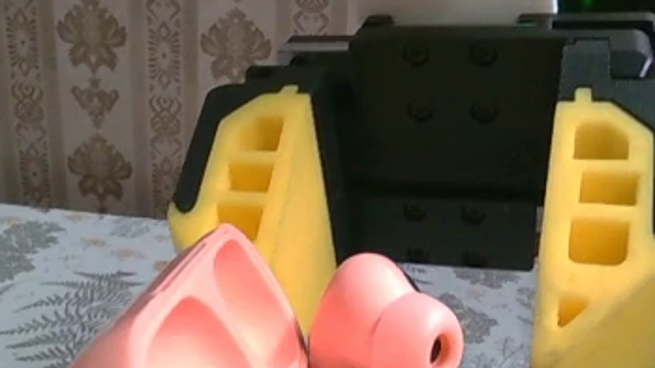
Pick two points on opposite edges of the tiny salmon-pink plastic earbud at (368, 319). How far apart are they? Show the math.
Real size ≈ 1.9 cm
Edges: (317, 309), (463, 338)
Apparent size = √((463 - 317)² + (338 - 309)²) = 149 px
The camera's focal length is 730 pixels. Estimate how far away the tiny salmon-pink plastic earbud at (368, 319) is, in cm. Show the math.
Depth = focal length × real size / apparent size = 730 × 1.9 / 149 = 9.3 cm
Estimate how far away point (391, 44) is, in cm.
17.3
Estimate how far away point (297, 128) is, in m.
0.158
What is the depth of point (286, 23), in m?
0.684
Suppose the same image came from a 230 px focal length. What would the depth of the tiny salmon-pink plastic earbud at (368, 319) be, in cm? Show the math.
Depth = focal length × real size / apparent size = 230 × 1.9 / 149 = 2.9 cm
